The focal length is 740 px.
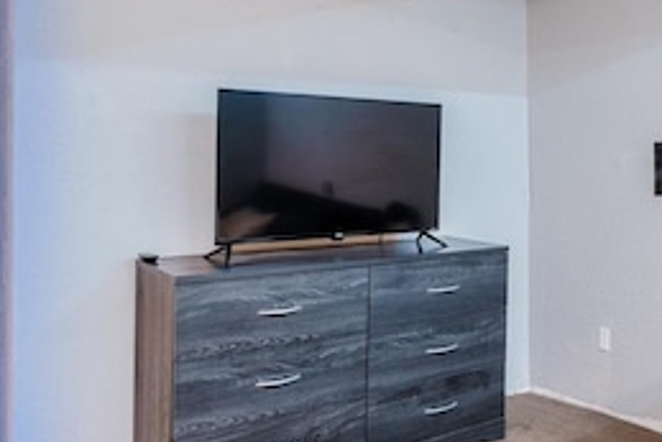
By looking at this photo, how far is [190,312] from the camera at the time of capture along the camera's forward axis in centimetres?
266

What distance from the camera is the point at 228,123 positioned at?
9.74 ft

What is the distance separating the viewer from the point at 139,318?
10.0 feet

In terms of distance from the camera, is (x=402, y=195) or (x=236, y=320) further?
(x=402, y=195)

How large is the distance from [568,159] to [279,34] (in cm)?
164

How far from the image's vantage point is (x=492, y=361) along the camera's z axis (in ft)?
10.9

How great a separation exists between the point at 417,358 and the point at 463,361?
0.26m

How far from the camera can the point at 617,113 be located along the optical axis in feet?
11.6

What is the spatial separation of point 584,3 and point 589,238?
4.08ft

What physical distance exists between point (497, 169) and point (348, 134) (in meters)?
1.14

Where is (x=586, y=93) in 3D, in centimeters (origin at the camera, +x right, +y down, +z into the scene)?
(135, -67, 371)

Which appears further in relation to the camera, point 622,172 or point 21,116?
point 622,172

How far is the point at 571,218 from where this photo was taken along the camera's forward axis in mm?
3828

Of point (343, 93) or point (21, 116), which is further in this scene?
point (343, 93)

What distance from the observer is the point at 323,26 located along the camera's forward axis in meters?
3.46

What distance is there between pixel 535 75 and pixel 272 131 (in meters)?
1.74

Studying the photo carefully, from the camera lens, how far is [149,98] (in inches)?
122

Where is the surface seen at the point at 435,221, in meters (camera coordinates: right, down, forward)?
(0.51, 0.00, 3.47)

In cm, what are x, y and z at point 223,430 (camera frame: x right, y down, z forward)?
(-35, 73, 274)

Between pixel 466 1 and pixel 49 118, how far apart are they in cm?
210

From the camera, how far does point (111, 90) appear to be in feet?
9.94
